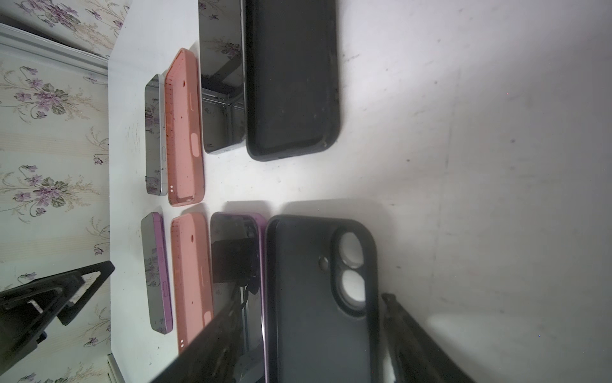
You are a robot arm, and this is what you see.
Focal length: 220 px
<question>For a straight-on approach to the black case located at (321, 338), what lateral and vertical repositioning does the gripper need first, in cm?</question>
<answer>right by 0.7 / down by 3.3</answer>
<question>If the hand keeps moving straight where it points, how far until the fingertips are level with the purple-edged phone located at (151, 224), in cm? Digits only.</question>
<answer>18.0</answer>
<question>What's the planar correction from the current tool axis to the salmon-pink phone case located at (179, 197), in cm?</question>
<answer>left by 15.2 / down by 3.4</answer>
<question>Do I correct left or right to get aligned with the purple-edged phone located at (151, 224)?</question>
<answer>left</answer>
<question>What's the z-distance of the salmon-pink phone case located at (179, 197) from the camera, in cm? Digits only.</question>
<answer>25.3</answer>
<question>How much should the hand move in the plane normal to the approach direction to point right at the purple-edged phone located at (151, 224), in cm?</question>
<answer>left by 21.2 / down by 8.3</answer>
